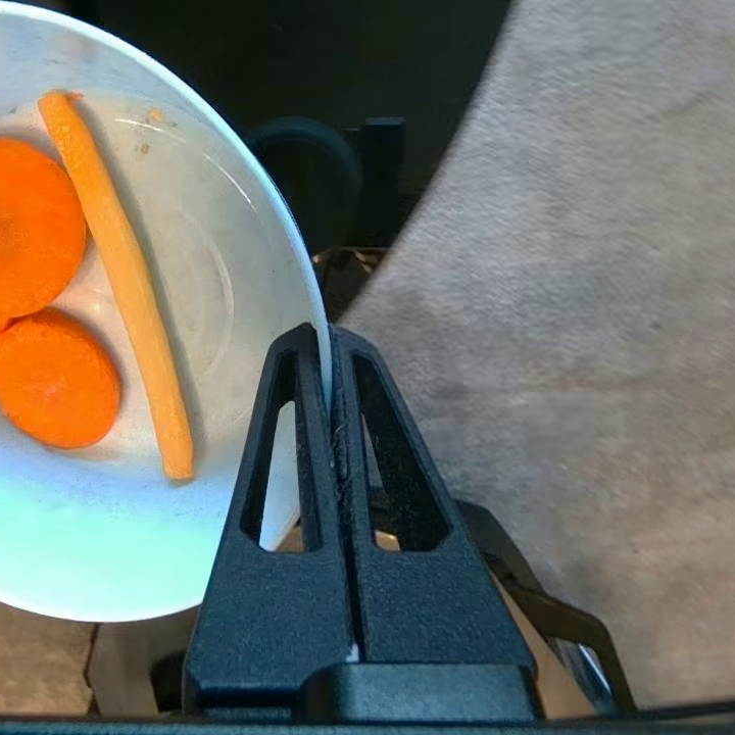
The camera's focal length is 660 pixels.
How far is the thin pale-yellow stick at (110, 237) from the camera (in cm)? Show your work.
Actual size ≈ 9.5 cm
Edges: (60, 92), (193, 474)
Size in the image = √((193 - 60)² + (474 - 92)²) = 404 px
Distance = focal length × actual size / size in the image = 660 × 9.5 / 404 = 15.5 cm
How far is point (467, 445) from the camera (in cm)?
80.3
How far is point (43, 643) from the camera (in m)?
1.008
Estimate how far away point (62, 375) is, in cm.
16.6
